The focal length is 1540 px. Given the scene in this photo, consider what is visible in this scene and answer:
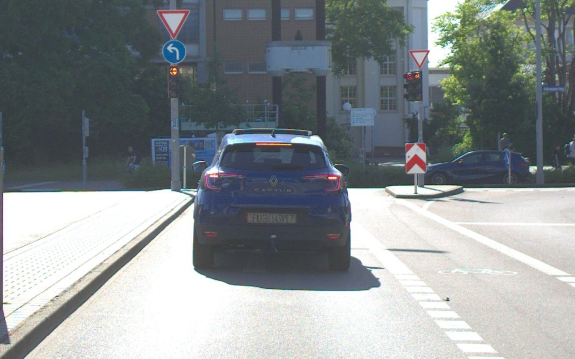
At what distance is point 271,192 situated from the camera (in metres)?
16.6

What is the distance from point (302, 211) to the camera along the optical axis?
16.6m

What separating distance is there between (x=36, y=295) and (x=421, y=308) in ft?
11.3

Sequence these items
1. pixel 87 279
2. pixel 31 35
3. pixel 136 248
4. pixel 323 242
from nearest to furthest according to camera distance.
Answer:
pixel 87 279
pixel 323 242
pixel 136 248
pixel 31 35

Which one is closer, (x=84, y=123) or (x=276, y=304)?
(x=276, y=304)

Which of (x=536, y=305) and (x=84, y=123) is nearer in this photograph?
(x=536, y=305)

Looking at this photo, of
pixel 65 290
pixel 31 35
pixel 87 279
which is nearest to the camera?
pixel 65 290

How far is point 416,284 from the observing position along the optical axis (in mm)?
16239

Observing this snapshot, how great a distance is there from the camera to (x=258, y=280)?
16338mm

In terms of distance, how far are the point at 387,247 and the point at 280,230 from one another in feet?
15.6

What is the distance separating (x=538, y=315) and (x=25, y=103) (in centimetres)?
6436

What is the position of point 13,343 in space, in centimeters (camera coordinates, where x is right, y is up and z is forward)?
(-184, -109, 1030)

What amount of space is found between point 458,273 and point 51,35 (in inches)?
2375

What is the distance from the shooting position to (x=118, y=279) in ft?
51.1

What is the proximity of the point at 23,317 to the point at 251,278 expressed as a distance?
509cm

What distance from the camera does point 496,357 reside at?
10966mm

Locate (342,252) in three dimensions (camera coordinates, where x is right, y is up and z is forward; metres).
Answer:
(0.61, -0.80, 17.07)

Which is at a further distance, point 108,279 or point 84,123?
point 84,123

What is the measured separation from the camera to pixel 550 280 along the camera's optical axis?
16.9 metres

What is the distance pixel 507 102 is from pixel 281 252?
4775 centimetres

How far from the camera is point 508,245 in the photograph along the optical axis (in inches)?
875

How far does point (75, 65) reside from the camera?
7761 centimetres

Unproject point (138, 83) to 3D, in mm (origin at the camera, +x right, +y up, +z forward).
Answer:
(-7553, 4837, 77844)
